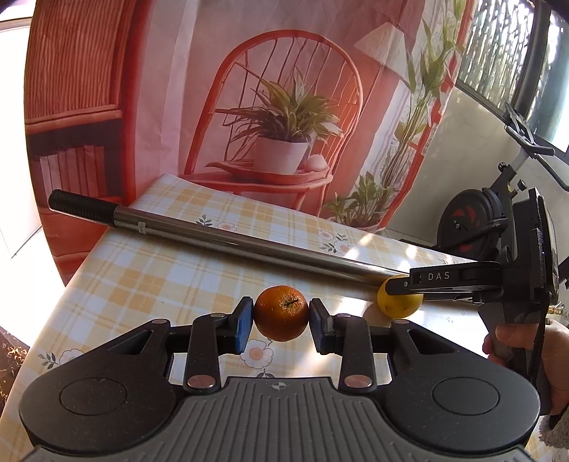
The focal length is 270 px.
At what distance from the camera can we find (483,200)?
105.5cm

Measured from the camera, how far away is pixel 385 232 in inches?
60.25

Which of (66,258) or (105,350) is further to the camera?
(66,258)

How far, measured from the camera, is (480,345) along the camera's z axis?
0.983ft

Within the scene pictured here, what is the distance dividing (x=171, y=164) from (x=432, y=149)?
1.36 metres

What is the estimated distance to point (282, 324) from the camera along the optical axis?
0.14 meters

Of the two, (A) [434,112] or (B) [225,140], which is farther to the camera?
(A) [434,112]

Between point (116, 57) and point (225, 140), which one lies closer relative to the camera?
point (116, 57)

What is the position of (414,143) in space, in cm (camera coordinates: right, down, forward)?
(49.1, -35.4, 83.1)

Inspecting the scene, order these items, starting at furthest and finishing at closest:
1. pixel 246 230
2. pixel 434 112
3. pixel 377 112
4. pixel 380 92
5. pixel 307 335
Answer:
pixel 434 112
pixel 377 112
pixel 380 92
pixel 246 230
pixel 307 335

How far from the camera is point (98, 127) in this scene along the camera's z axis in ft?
1.08

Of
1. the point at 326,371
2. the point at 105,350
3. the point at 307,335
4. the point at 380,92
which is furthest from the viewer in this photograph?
the point at 380,92

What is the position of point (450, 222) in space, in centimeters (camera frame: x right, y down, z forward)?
(96.6, -10.4, 128.6)

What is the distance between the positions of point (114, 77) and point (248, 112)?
263 mm

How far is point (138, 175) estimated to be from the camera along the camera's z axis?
1.403 ft

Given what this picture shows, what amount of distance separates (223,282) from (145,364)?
0.727ft

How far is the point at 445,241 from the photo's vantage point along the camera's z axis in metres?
1.30

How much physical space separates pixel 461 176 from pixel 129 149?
5.414ft

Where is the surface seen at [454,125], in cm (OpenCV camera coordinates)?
(97.6, -64.3, 114.5)

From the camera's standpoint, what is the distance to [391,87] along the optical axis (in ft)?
1.98

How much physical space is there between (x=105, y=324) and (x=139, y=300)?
4.4cm

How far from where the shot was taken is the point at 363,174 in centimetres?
80.6

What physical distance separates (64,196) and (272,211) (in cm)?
32.7
